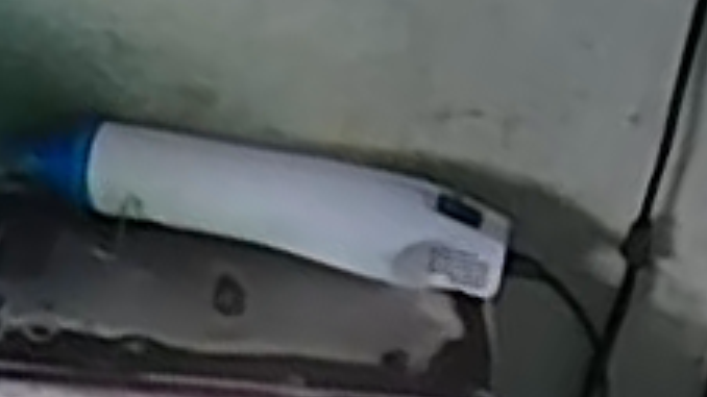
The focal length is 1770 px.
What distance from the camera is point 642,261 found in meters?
0.85

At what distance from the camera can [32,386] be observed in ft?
2.45

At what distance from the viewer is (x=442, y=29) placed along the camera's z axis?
0.78 meters

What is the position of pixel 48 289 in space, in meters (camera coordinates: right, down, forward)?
(-0.136, 0.041, 0.785)

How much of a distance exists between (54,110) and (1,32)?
0.04 metres

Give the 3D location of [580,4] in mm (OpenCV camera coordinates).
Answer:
(98, -84, 769)

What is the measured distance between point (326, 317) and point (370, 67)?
0.12 m

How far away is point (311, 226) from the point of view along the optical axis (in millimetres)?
797

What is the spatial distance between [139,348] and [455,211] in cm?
15.2

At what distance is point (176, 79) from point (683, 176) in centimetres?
23.9

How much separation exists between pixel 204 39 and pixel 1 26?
0.09 meters

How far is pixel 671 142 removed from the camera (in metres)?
0.81

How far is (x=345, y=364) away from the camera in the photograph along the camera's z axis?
0.75 metres

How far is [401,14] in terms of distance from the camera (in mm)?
777

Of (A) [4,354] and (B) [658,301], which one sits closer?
(A) [4,354]

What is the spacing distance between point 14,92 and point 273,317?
0.16 m

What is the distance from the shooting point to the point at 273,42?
79.2 cm

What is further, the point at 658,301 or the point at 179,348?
the point at 658,301

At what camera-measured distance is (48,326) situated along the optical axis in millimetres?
770

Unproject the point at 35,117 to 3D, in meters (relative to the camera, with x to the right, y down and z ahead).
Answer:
(-0.149, -0.038, 0.822)
